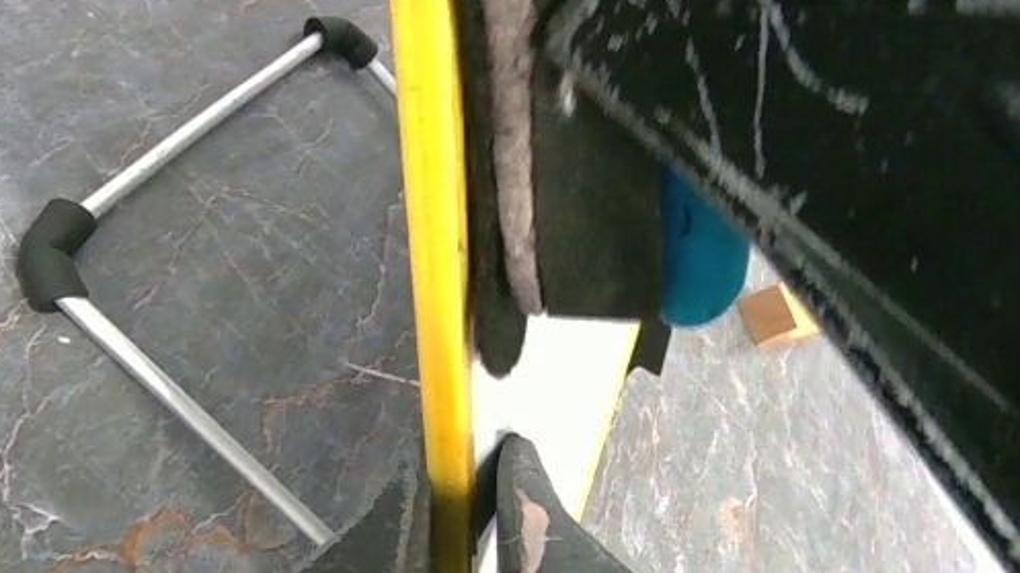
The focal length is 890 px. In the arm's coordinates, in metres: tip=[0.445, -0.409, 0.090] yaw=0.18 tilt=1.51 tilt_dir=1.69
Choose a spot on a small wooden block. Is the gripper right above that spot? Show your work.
Small wooden block: pixel (768, 335)
Where the gripper would land: (466, 460)
Error right in the image: about 0.276 m
Error up in the image: about 0.195 m
Image right, in the arm's axes = (cos(yaw), sin(yaw)) = (cos(0.18), sin(0.18)) = (0.984, 0.179)
Image up, in the arm's axes = (-sin(yaw), cos(yaw)) = (-0.179, 0.984)
Move = error right * image right + error up * image up = 0.276 * (0.984, 0.179) + 0.195 * (-0.179, 0.984) = (0.237, 0.241) m
New position = tip + move = (0.445, -0.409) + (0.237, 0.241) = (0.682, -0.168) m
Distance to move = sqrt(0.237^2 + 0.241^2) = 0.338 m
Lined up (within 0.02 m)? 0.338 >= 0.02, so no
